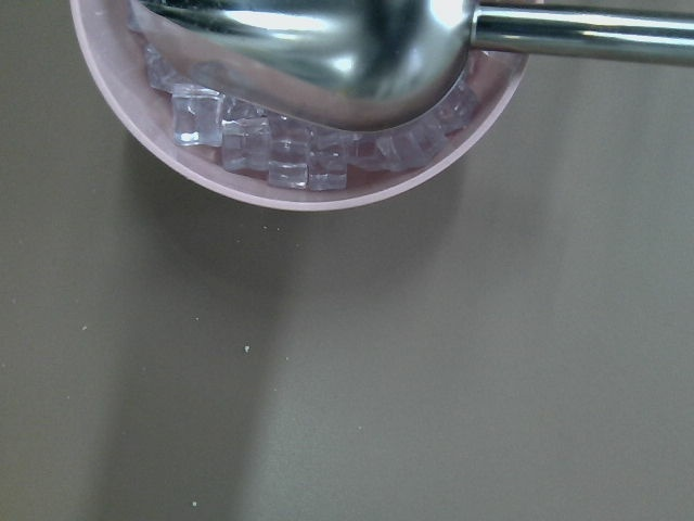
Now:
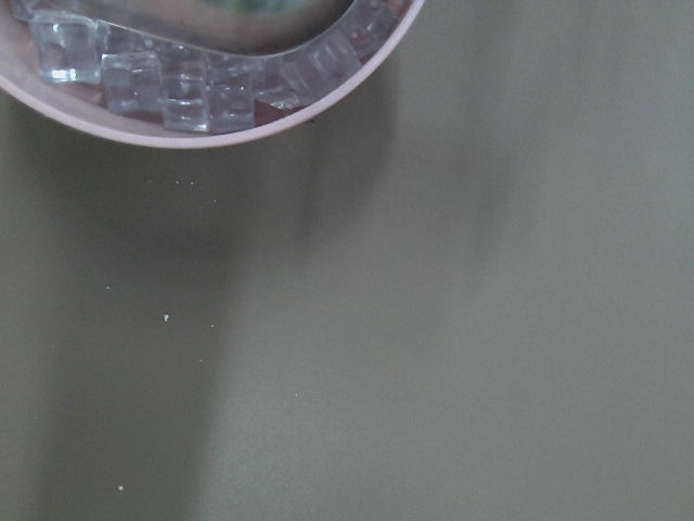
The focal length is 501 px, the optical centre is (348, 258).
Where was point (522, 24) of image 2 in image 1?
[580, 99]
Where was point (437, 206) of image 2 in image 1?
[497, 259]
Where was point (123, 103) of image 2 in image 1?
[233, 161]
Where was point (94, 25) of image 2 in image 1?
[222, 99]
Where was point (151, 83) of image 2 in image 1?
[261, 145]
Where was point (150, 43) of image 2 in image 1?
[260, 112]
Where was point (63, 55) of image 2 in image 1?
[192, 121]
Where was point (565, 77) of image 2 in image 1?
[618, 148]
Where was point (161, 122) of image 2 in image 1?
[264, 178]
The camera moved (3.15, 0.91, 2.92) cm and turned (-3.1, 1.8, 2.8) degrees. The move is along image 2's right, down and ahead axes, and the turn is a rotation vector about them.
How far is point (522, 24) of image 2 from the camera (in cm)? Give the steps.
In image 1: (580, 99)
Lens distortion: small
With the camera's turn undone = (580, 99) rotated by (3.1, -1.8, -2.8) degrees = (557, 60)
Parallax in y = 60 - 24 = 36 px
Pixels from centre = 60 - 258 = -198 px
Depth = (focal length · move down - pixels from centre · move ahead) / parallax = (501 · 0.91 - (-198) · 2.92) / 36 = (455.91 - (-578.16)) / 36 = 1034.07 / 36 = 28.7 cm
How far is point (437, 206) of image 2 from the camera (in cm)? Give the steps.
In image 1: (497, 259)
Lens distortion: small
With the camera's turn undone = (497, 259) rotated by (3.1, -1.8, -2.8) degrees = (479, 225)
Parallax in x = 479 - 437 = 42 px
Pixels from centre = 479 - 348 = 131 px
Depth = (focal length · move right - pixels from centre · move ahead) / parallax = (501 · 3.15 - 131 · 2.92) / 42 = (1578.15 - 382.52) / 42 = 1195.63 / 42 = 28.5 cm
